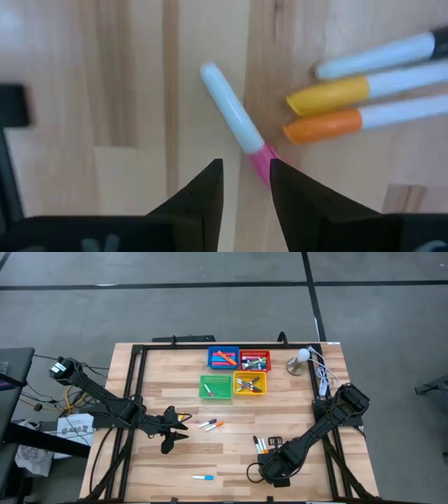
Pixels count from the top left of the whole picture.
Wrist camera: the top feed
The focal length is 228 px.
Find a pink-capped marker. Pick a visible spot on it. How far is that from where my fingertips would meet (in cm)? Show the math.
Where the fingertips would meet: at (246, 166), depth ≈ 10.9 cm
Pink-capped marker: at (234, 122), depth ≈ 12.1 cm
Ahead = object depth − fingertip depth = 12.1 − 10.9 = 1.2 cm
Right of the fingertips ≈ -0.5 cm
Down from the fingertips ≈ -2.1 cm
Total distance = √(ahead² + right² + down²) = √(1.2² + (-0.5)² + (-2.1)²) = 2.5 cm
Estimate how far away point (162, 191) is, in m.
0.144
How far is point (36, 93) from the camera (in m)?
0.130
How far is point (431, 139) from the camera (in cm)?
12.7
